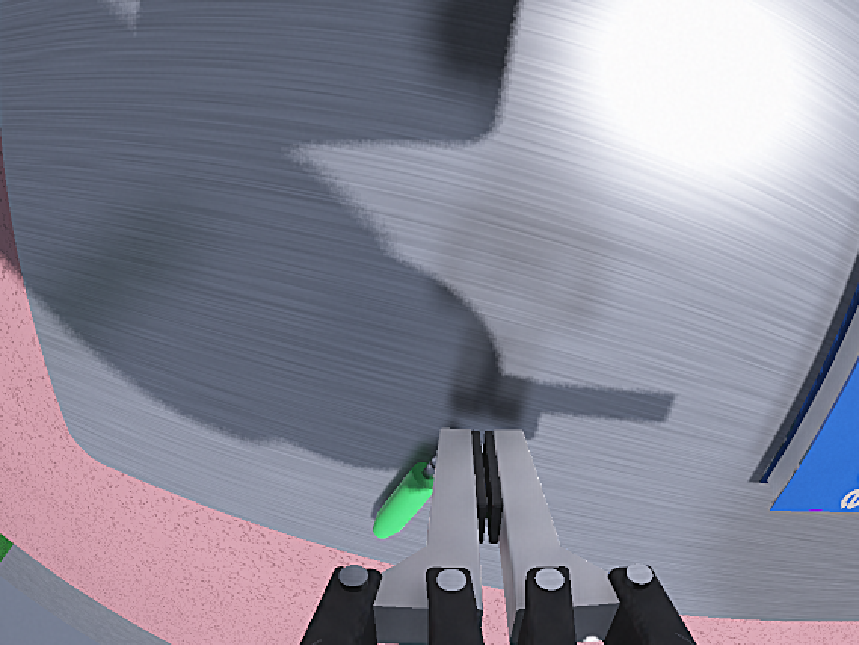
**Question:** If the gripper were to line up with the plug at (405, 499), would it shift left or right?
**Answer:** Left for the plug at (405, 499).

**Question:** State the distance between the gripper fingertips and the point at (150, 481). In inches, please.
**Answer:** My estimate: 5.3 inches.

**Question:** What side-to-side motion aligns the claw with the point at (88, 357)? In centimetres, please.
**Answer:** 12.5 centimetres left or so.

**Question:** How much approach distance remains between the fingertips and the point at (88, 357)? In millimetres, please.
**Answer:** The point at (88, 357) is 22 millimetres ahead.

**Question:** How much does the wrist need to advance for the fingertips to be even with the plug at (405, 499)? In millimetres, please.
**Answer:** 6 millimetres or so.

